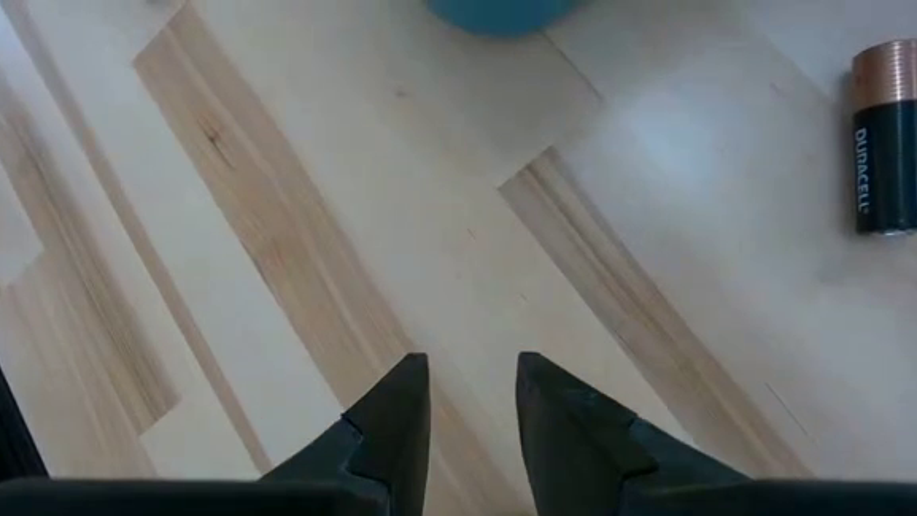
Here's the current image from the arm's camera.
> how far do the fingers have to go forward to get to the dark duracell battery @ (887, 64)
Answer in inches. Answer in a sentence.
Only counting the approach direction, the dark duracell battery @ (887, 64) is forward of the fingertip plane by 1.8 in.
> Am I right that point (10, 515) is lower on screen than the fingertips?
Yes.
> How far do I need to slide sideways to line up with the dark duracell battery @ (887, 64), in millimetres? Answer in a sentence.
The left/right gap between the gripper fingers and the dark duracell battery @ (887, 64) measures 109 mm to the right.
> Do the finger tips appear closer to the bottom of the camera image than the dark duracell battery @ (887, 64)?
Yes.
